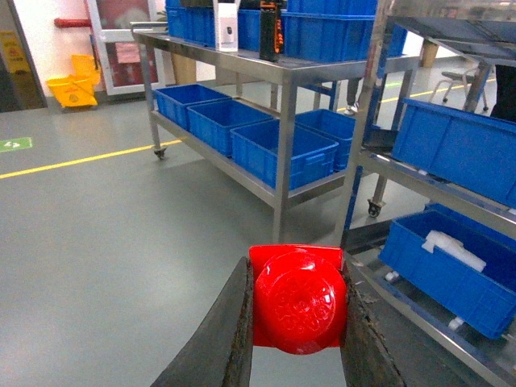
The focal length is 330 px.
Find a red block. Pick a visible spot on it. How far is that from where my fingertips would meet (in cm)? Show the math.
Where the fingertips would meet: pixel (291, 275), depth ≈ 10.1 cm
Red block: pixel (297, 301), depth ≈ 8.4 cm
Ahead = object depth - fingertip depth = 8.4 - 10.1 = -1.7 cm
Right of the fingertips ≈ 0.0 cm
Down from the fingertips ≈ 0.3 cm
Straight-line distance = √(ahead² + right² + down²) = √((-1.7)² + 0.0² + 0.3²) = 1.7 cm
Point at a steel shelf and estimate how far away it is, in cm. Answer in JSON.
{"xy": [387, 169], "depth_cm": 96.4}
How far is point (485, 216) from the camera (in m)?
0.769
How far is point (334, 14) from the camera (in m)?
1.229
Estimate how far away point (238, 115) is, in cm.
204.6
